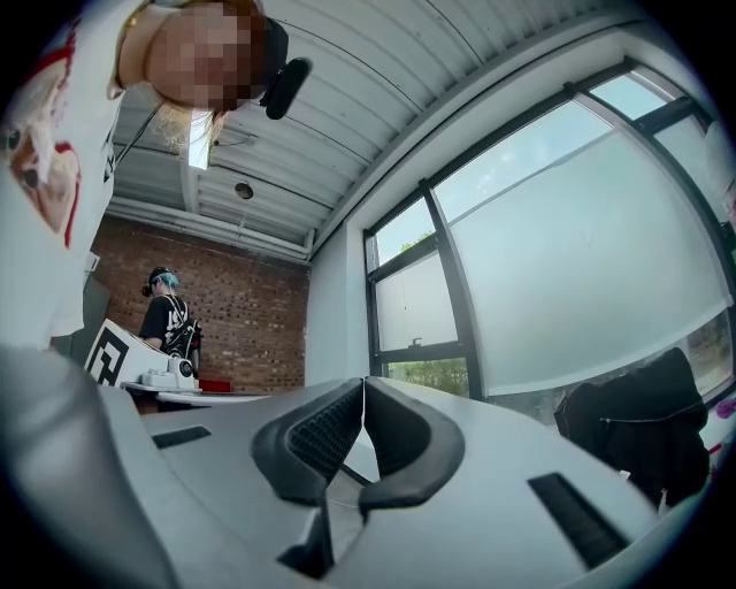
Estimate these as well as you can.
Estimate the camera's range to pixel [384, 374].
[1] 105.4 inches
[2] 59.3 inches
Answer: [2] 59.3 inches
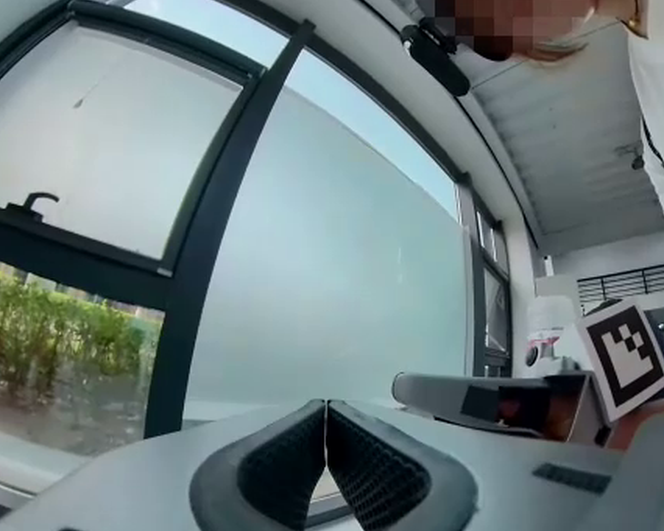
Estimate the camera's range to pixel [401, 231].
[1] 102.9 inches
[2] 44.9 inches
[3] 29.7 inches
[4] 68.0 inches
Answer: [2] 44.9 inches
